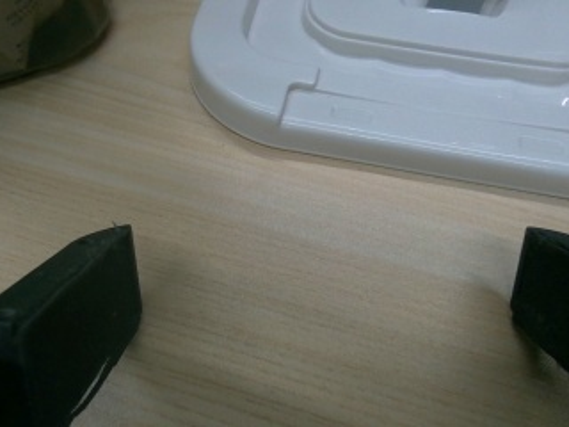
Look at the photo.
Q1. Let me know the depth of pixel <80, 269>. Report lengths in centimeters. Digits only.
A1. 6.3

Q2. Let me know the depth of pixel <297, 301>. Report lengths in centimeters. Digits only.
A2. 9.8

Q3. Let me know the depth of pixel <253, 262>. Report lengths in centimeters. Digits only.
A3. 10.3

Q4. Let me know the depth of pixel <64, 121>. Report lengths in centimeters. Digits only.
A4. 12.6

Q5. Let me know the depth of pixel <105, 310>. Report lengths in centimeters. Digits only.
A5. 6.9

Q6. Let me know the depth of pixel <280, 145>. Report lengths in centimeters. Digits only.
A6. 11.8

